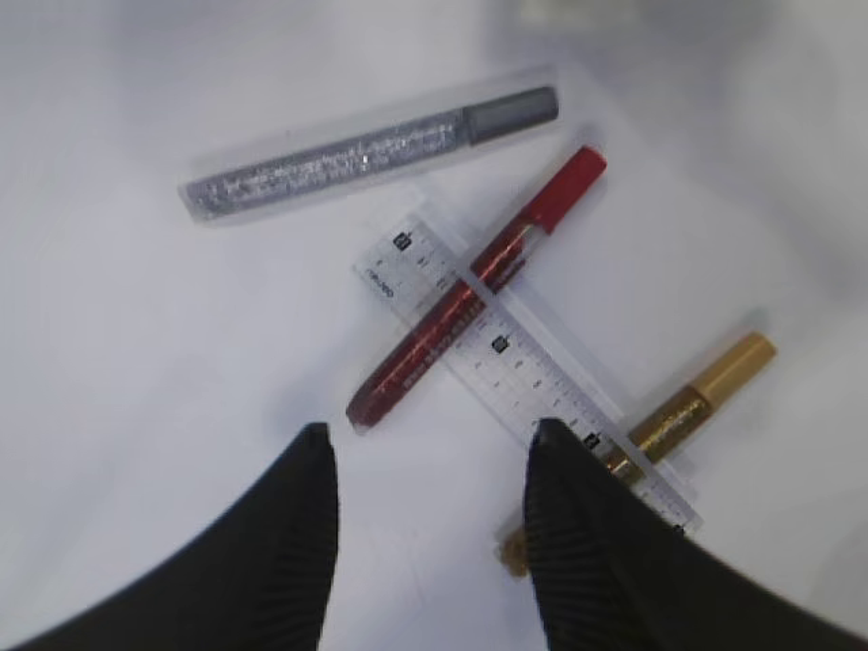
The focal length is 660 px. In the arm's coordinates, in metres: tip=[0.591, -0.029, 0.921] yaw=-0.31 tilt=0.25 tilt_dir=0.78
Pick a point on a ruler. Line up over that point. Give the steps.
Ruler: pixel (522, 356)
Going straight down, the gripper lands at: (383, 302)
Gap right in the image ≈ 0.052 m
Gap up in the image ≈ -0.021 m
Image right, in the arm's axes = (cos(yaw), sin(yaw)) = (cos(-0.31), sin(-0.31)) = (0.952, -0.305)
Image up, in the arm's axes = (-sin(yaw), cos(yaw)) = (0.305, 0.952)
Move = gap right · image right + gap up · image up = 0.052 · (0.952, -0.305) + (-0.021) · (0.305, 0.952) = (0.043, -0.036) m
Goal = tip + move = (0.591, -0.029) + (0.043, -0.036) = (0.634, -0.065) m
Distance to move = √(0.043² + (-0.036)²) = 0.056 m
Lined up already (within 0.02 m)? 0.056 ≥ 0.02, so no
